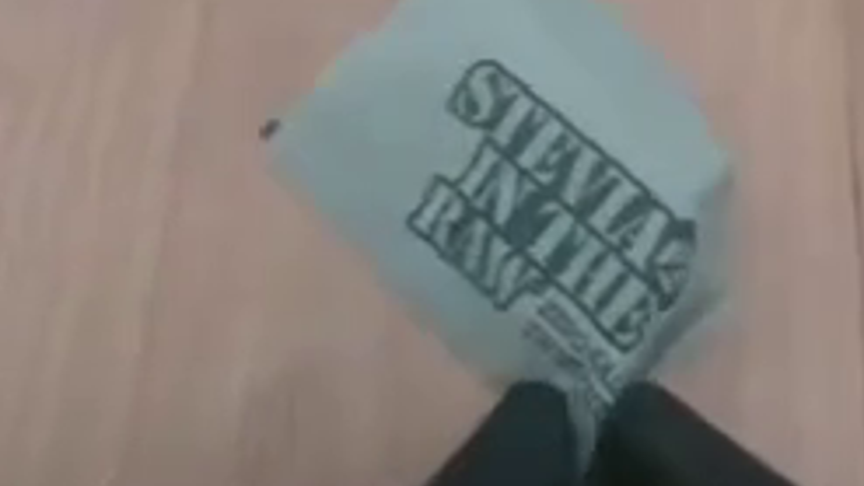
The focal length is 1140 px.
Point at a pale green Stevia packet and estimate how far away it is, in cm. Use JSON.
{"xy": [494, 145], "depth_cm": 9.9}
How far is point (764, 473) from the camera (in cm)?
8.5
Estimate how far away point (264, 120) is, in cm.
10.4
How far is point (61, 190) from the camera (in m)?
0.102
